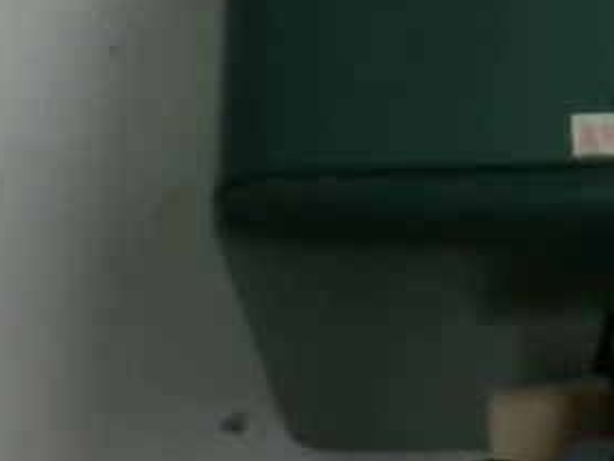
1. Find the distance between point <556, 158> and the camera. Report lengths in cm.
17.1 centimetres
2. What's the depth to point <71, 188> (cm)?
34.4 centimetres
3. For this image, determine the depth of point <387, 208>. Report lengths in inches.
6.8 inches
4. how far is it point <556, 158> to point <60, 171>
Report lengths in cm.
20.0 centimetres
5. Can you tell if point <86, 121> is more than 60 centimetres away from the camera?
no
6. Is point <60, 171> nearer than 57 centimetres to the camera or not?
yes
